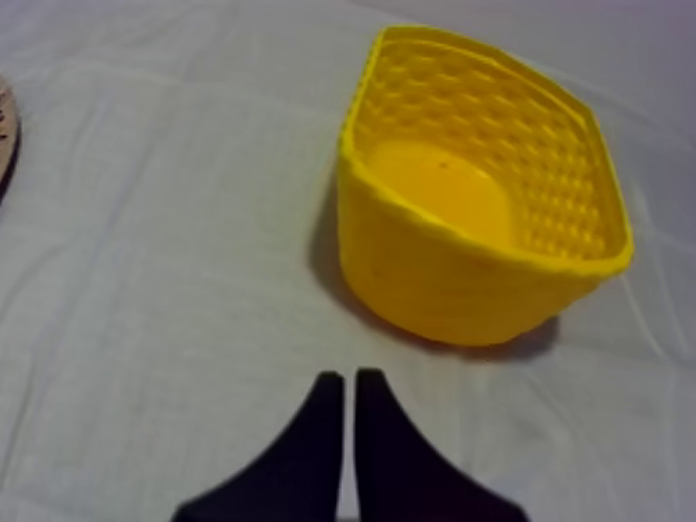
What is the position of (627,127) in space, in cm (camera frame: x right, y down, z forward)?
(37.4, -18.2, 64.2)

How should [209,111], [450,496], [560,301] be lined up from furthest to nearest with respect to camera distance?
[209,111] > [560,301] > [450,496]

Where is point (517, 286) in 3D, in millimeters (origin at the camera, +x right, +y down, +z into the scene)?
(88, 13, 271)

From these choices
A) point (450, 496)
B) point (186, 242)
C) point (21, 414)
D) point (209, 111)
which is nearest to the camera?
point (450, 496)

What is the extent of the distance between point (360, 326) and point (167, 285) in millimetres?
117

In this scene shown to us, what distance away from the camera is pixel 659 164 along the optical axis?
1.998 feet

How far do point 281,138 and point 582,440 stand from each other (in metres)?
0.307

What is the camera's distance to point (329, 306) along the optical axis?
325 mm

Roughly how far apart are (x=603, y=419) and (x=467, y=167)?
0.239 m

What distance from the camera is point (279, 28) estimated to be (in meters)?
0.504

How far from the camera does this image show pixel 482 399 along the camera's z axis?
0.316 meters

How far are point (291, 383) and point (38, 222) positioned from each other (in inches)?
7.25

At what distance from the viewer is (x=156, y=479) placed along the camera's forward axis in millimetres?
231

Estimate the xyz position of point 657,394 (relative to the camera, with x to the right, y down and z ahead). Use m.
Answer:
(0.242, 0.106, 0.364)

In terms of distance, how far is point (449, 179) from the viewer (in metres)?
0.437

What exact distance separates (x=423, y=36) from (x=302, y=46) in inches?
6.07

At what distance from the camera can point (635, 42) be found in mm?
614

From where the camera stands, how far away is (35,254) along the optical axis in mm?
281

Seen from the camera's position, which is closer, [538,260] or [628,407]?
[538,260]

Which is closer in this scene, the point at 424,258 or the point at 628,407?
the point at 424,258

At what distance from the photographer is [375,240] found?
0.279 m

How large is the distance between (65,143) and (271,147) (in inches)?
6.02
